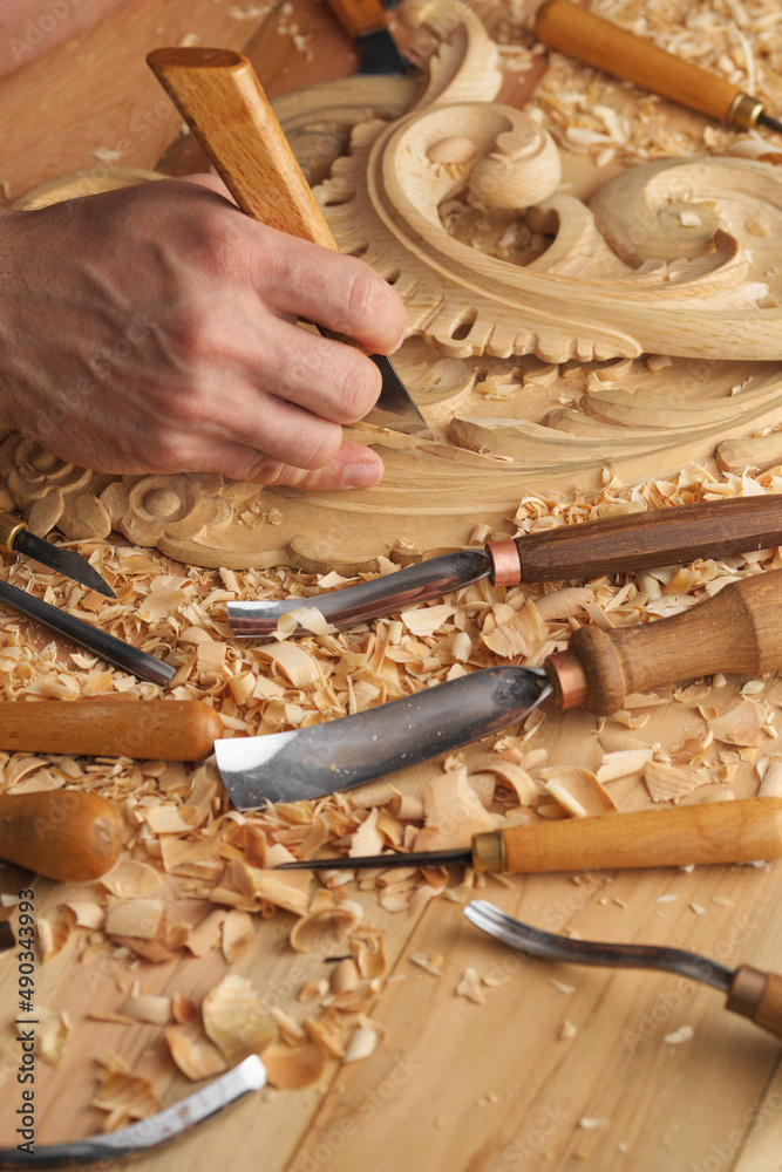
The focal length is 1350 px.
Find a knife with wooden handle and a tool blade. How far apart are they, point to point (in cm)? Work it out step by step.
Knife with wooden handle: pixel (263, 175), depth ~ 46.1 cm
Tool blade: pixel (376, 737), depth ~ 45.4 cm
Difference across the image ~ 19.5 cm
Depth difference = 46.1 - 45.4 = 0.7 cm
Distance = sqrt(difference across the image**2 + depth difference**2) = sqrt(19.5**2 + 0.7**2) = 19.5 cm
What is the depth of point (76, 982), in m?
0.423
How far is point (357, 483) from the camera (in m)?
0.519
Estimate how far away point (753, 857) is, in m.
0.426
